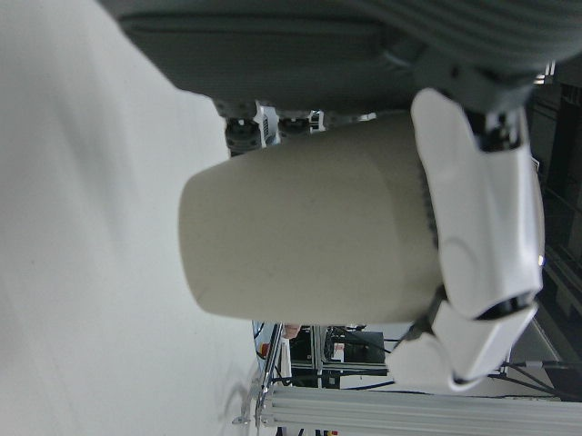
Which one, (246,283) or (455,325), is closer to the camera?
(455,325)

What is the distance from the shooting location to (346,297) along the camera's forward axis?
11.1 centimetres

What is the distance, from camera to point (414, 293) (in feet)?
0.346

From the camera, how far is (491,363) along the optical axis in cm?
9.3

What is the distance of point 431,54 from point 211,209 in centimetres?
7.4

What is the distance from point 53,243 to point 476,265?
224mm

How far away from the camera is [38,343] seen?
8.65 inches

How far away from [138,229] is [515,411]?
60.2cm

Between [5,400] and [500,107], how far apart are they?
9.40 inches

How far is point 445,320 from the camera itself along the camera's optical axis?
9.4 centimetres

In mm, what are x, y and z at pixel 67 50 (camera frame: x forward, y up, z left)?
(241, 96, 129)

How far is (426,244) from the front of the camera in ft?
0.333

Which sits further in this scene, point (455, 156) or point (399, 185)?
point (399, 185)

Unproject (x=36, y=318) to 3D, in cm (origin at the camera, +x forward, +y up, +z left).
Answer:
(21.9, -5.3, 13.3)

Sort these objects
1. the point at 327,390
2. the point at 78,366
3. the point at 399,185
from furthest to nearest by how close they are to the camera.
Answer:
the point at 327,390, the point at 78,366, the point at 399,185

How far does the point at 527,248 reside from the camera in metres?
0.079

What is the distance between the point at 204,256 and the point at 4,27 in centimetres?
16.8

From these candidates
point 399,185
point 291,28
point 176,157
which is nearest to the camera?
point 291,28

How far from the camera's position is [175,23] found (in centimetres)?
7.4

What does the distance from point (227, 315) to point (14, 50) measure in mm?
176

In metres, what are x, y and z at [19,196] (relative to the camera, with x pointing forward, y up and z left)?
(0.207, 0.010, 0.135)

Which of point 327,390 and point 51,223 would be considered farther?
point 327,390

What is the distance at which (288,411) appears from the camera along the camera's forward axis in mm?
660
